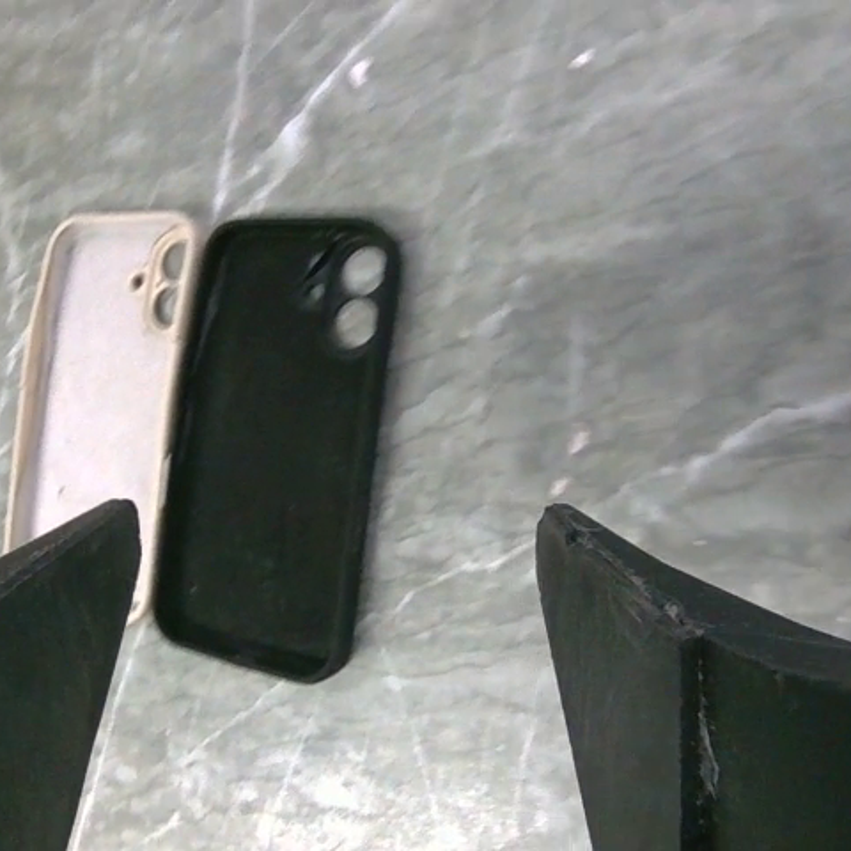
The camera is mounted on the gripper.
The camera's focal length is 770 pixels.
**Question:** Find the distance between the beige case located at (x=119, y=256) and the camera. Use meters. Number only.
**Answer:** 0.300

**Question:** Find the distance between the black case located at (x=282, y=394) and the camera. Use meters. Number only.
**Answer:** 0.263

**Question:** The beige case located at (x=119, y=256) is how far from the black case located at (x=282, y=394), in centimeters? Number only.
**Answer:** 9.5

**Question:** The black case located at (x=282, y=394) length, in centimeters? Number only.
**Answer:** 15.3

